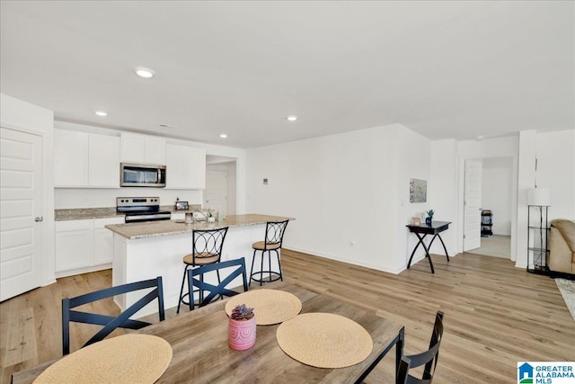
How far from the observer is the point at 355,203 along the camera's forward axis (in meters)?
4.89

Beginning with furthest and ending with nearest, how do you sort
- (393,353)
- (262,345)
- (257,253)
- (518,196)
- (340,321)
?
(518,196), (257,253), (393,353), (340,321), (262,345)

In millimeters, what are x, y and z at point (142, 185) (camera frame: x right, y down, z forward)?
(-2724, -118, 4934)

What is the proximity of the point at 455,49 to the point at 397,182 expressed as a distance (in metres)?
2.55

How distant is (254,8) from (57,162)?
420 centimetres

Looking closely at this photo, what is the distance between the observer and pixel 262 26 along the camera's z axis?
180 centimetres

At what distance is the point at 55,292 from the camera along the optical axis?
3.53m

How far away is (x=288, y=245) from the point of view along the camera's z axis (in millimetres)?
6027

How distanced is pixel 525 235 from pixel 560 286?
1126 mm

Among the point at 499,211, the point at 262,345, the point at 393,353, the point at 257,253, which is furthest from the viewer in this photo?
the point at 499,211

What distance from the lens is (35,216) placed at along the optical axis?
360cm

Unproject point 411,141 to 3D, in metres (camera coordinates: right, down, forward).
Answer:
(2.29, -0.93, 4.83)

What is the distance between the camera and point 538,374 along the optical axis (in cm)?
205

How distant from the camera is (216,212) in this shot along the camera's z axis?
150 inches

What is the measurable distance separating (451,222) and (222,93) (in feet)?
16.8

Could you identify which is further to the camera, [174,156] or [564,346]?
[174,156]

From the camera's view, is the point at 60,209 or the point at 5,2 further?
the point at 60,209

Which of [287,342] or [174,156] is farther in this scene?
[174,156]

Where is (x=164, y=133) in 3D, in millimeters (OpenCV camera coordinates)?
(-2432, -1158, 5211)

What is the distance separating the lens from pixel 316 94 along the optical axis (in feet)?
10.0

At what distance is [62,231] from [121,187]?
1.14 m

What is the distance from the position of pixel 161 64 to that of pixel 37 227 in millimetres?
3102

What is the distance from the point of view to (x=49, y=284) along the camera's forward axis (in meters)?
3.80
